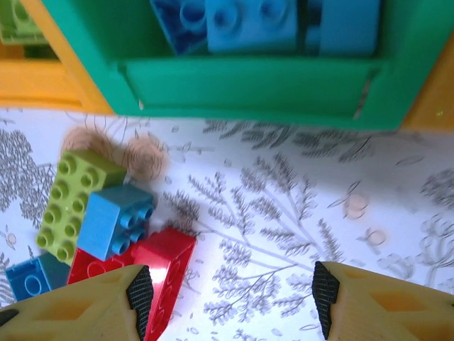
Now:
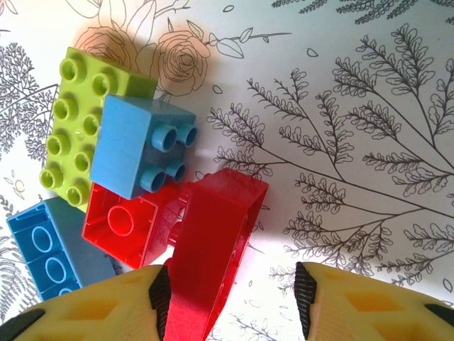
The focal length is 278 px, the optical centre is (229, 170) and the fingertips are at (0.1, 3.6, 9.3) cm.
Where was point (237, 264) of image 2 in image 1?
[176, 297]
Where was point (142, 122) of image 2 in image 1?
[114, 211]
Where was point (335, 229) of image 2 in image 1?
[245, 277]
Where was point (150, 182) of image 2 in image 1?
[119, 248]
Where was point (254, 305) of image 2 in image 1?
[194, 332]
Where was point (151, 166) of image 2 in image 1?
[119, 237]
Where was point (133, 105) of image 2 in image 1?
[109, 201]
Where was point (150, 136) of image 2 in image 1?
[119, 219]
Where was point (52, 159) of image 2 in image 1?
[46, 226]
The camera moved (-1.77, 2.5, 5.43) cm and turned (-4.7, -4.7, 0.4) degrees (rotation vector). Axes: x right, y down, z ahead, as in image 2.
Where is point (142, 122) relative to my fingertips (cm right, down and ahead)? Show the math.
Match in image 1: (114, 211)
Lens distortion: small
Corrected for the turn = (114, 211) rotated by (4.7, 4.7, -0.4) degrees = (141, 188)
Disparity in y = 188 - 122 = 66 px
Pixels from centre = 188 - 170 = 18 px
Depth = (focal length * move down - pixels from centre * move ahead) / disparity = (278 * 2.5 - 18 * 5.43) / 66 = (695 - 97.74) / 66 = 597.26 / 66 = 9.0 cm
Right of the camera = (x - centre x) * depth / focal length = (142 - 229) * 9.0 / 278 = -2.8 cm
Down from the camera = (y - centre y) * depth / focal length = (122 - 170) * 9.0 / 278 = -1.6 cm
Offset = (right, down, depth) - fingertips = (-2.8, -1.6, 9.0) - (0.1, 3.6, 9.3) = (-2.9, -5.2, -0.3) cm
Between the fingers? no
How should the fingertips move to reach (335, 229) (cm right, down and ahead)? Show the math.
Match in image 1: (245, 277)
Lens distortion: small
Corrected for the turn = (245, 277) rotated by (4.7, 4.7, -0.4) degrees = (268, 252)
Disparity in x = 268 - 335 = -67 px
Pixels from centre = 268 - 229 = 39 px
Depth = (focal length * move right - pixels from centre * move ahead) / disparity = (278 * (-1.77) - 39 * 5.43) / (-67) = (-492.06 - 211.77) / (-67) = -703.83 / (-67) = 10.5 cm
Right of the camera = (x - centre x) * depth / focal length = (335 - 229) * 10.5 / 278 = 4.0 cm
Down from the camera = (y - centre y) * depth / focal length = (229 - 170) * 10.5 / 278 = 2.2 cm
Offset = (right, down, depth) - fingertips = (4.0, 2.2, 10.5) - (0.1, 3.6, 9.3) = (3.9, -1.4, 1.2) cm
Between the fingers? no
